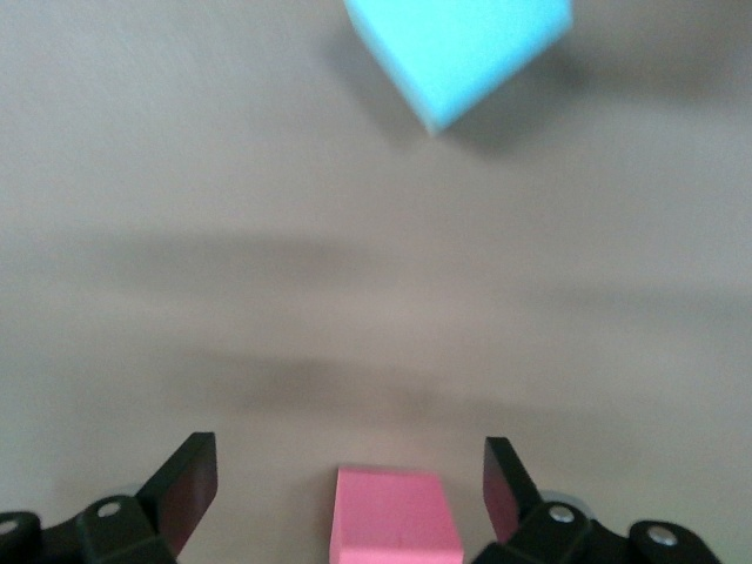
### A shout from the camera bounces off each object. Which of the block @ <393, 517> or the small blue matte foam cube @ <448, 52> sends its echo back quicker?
the small blue matte foam cube

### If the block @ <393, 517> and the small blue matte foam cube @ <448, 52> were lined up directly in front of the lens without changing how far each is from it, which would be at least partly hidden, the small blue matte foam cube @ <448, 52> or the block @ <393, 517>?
the block

